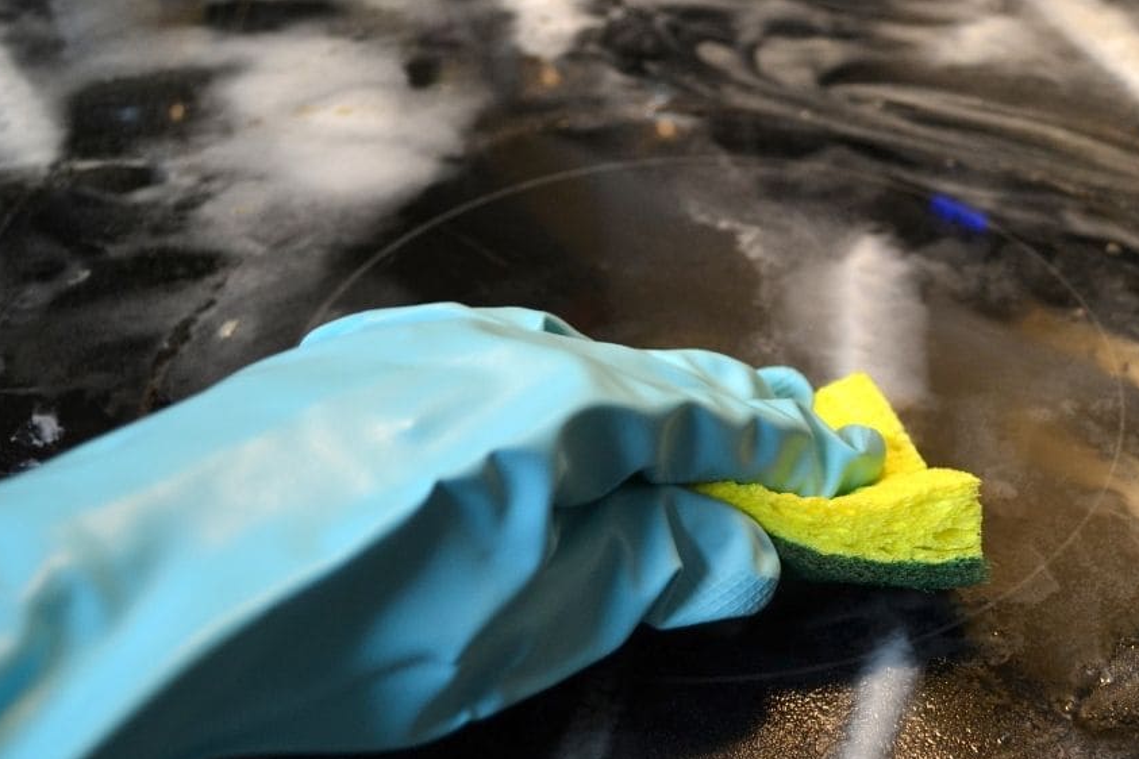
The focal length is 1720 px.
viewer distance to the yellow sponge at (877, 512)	45 cm
